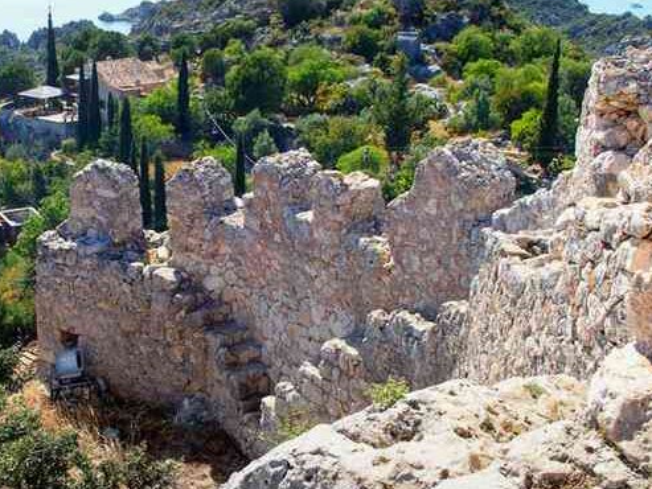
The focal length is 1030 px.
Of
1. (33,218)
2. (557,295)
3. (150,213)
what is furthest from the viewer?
(33,218)

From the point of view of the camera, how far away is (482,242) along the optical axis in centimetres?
828

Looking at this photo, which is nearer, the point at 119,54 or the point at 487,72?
the point at 487,72

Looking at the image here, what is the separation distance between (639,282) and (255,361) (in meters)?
7.51

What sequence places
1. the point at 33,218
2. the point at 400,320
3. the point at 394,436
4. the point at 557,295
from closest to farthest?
the point at 394,436
the point at 557,295
the point at 400,320
the point at 33,218

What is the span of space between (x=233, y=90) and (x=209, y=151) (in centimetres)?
611

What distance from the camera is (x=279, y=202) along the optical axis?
1078cm

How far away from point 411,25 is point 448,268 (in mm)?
61034

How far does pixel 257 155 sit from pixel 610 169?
35.9m

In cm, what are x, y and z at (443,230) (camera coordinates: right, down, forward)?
(98, -12, 872)

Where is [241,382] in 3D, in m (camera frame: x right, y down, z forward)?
(-0.95, 1.55, 11.51)

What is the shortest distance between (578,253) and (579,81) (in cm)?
3774

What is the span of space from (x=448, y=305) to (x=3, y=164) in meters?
49.5

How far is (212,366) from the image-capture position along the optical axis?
11986 millimetres

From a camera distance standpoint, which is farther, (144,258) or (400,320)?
(144,258)

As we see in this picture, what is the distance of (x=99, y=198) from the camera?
41.6 ft

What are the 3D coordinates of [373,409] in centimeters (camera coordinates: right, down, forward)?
(23, 81, 508)

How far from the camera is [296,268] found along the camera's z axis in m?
10.7

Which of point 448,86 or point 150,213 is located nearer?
point 150,213

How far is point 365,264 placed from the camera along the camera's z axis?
9.67m

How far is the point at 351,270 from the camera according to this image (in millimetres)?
9923

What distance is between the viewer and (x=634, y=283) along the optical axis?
15.2 ft

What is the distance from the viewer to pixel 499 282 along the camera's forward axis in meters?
7.05
